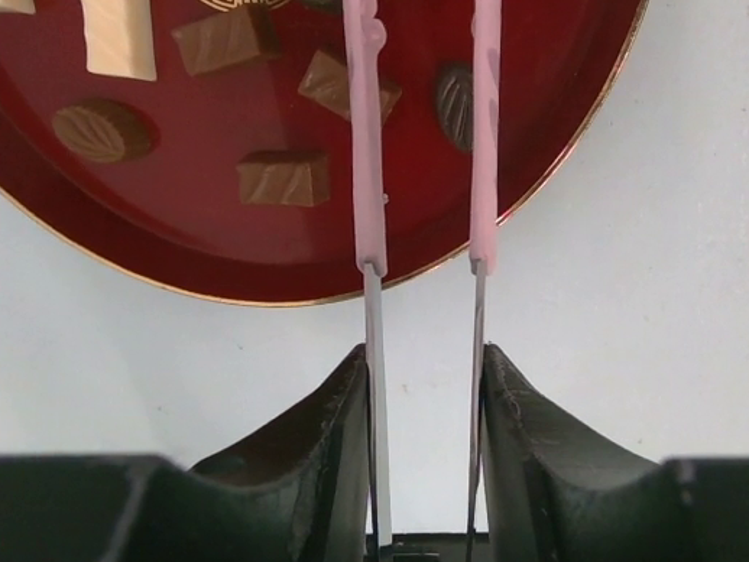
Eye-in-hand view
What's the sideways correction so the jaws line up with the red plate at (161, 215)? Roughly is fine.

left: 124mm

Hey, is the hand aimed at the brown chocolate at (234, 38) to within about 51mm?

no

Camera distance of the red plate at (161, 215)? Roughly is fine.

260mm

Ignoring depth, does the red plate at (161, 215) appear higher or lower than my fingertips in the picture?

higher

